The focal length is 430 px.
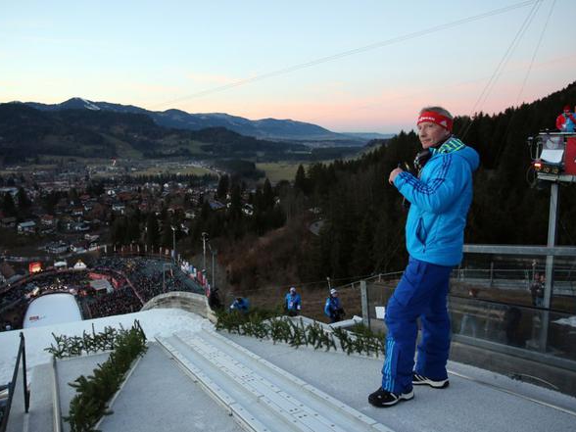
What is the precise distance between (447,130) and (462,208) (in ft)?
2.01

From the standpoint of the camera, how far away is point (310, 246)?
44.7 meters

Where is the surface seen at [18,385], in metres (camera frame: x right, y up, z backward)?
(-3.83, -2.41, -5.93)

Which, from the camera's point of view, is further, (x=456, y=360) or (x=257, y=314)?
(x=257, y=314)

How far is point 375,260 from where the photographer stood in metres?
33.0

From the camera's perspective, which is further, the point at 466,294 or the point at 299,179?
the point at 299,179

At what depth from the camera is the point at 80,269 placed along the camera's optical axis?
64.5m

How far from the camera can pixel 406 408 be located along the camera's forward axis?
3.62 m

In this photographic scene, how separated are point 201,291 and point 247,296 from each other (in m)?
14.8

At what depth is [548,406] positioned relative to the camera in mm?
3556

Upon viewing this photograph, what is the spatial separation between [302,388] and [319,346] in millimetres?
1348

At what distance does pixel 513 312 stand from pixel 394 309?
4.97 feet

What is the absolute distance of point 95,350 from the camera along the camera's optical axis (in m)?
7.03

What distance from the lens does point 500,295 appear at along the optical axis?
5.29 m

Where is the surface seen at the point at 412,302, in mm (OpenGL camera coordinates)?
(955, -662, -3368)

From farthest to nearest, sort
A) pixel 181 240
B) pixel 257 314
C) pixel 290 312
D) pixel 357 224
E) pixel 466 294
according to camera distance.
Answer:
pixel 181 240 → pixel 357 224 → pixel 290 312 → pixel 257 314 → pixel 466 294

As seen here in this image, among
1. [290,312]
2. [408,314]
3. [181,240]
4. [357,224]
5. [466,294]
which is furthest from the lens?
[181,240]

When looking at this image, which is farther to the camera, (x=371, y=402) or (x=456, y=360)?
(x=456, y=360)

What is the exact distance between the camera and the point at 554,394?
12.5ft

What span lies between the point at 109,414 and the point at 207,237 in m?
51.7

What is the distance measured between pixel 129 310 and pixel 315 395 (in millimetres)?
36736

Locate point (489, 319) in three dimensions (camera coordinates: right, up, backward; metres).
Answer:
(2.01, -1.04, -4.43)

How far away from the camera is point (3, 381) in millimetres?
8728
